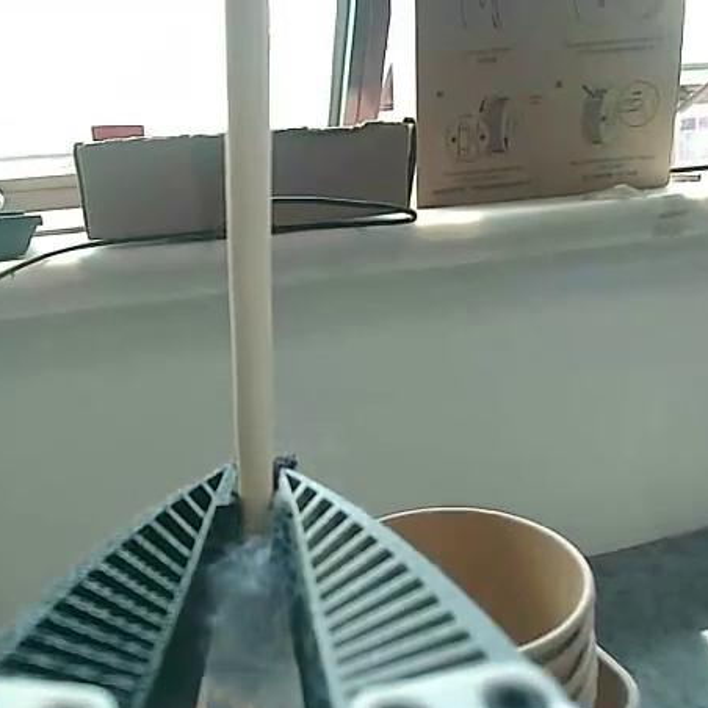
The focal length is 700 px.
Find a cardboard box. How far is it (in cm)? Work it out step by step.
Pixel: (549, 93)
Opposite edges: (417, 104), (675, 104)
Span in pixels = 675 − 417 = 258 px
Real span ≈ 19.3 cm
Distance = focal length × real span / span in pixels = 700 × 19.3 / 258 = 52.4 cm
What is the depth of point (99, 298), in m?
0.398
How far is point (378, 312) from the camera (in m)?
0.468
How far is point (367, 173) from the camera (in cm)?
40.5
